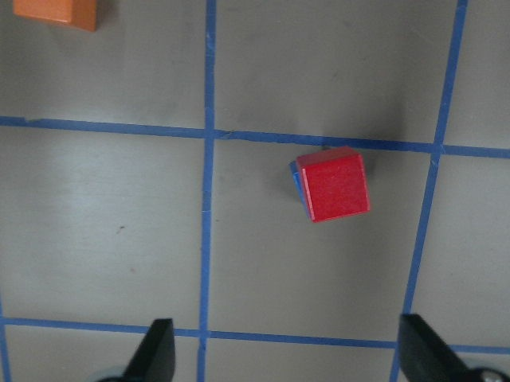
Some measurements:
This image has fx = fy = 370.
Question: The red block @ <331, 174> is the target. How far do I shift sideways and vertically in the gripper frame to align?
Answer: right: 48 millimeters / up: 55 millimeters

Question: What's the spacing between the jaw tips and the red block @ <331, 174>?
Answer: 164 millimeters

